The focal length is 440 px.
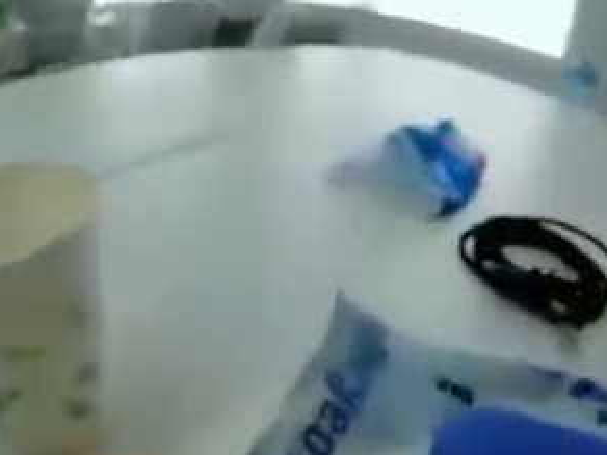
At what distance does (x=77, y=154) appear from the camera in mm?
350

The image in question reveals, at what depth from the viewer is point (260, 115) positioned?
504mm

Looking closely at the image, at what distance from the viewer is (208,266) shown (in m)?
0.22

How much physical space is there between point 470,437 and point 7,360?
142 mm

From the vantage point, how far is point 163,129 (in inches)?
16.66

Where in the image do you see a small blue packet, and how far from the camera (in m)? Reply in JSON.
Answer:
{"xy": [420, 167], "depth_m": 0.309}

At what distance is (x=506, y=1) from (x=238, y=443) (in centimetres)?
244.7

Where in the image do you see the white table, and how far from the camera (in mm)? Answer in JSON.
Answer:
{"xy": [233, 233], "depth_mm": 252}

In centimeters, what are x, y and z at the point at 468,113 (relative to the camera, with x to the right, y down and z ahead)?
(28.4, -20.5, 71.6)

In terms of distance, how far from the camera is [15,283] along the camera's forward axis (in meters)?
0.08

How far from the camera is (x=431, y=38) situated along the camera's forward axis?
2.22 meters

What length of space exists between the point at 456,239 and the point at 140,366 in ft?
0.69

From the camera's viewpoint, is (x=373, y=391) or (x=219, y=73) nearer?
(x=373, y=391)

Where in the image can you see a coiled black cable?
(539, 264)

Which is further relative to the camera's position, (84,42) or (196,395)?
(84,42)

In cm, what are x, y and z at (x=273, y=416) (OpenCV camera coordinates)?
(-1.1, 6.5, 14.2)

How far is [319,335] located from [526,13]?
2354mm

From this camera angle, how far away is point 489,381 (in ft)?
0.51

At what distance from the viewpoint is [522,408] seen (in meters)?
0.14

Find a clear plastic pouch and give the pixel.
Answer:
(358, 441)

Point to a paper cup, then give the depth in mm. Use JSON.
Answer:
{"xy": [5, 306], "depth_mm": 80}

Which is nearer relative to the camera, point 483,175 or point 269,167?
point 269,167
